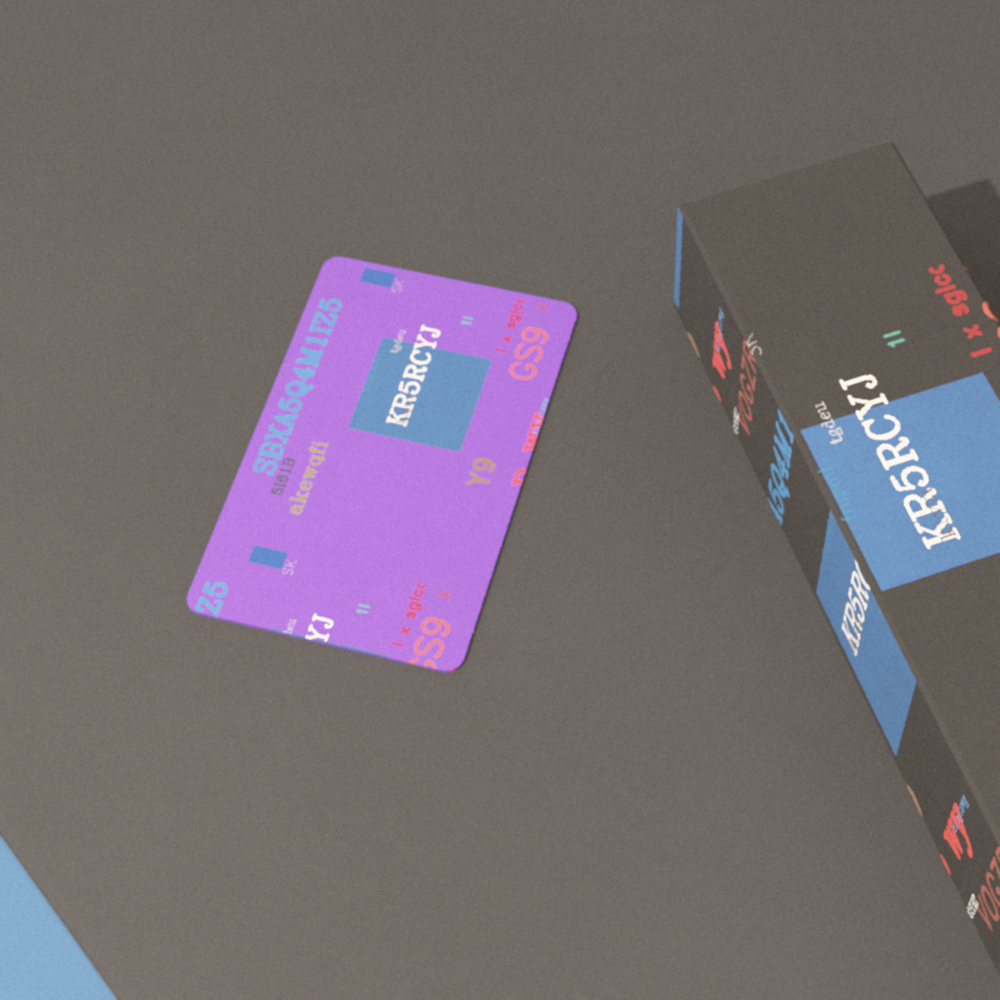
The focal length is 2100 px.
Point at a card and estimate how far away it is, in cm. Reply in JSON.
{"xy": [386, 464], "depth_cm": 40.7}
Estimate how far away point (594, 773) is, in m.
0.372
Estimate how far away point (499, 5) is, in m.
0.470
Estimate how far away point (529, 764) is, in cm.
37.3
